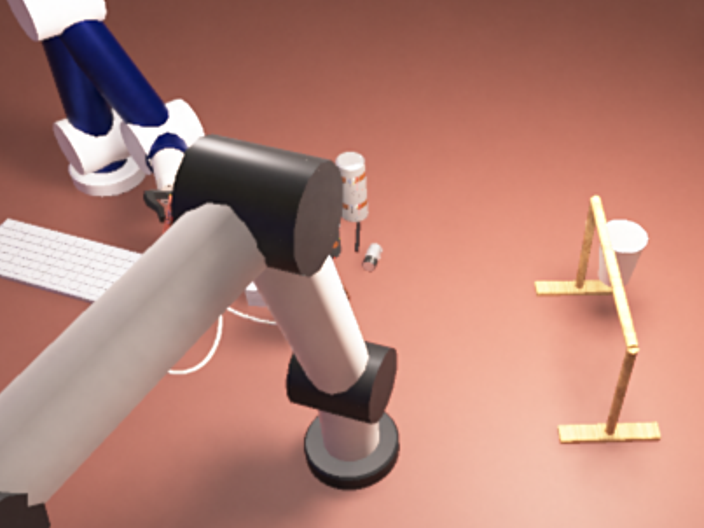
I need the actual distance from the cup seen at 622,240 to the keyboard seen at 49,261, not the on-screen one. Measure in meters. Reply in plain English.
That's roughly 1.02 meters.

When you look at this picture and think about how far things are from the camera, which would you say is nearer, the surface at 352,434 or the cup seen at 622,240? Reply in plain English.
Should be the surface at 352,434.

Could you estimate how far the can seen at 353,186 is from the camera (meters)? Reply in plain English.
1.58 meters or so.

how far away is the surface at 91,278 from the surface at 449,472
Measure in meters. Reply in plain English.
It comes to 0.75 meters.

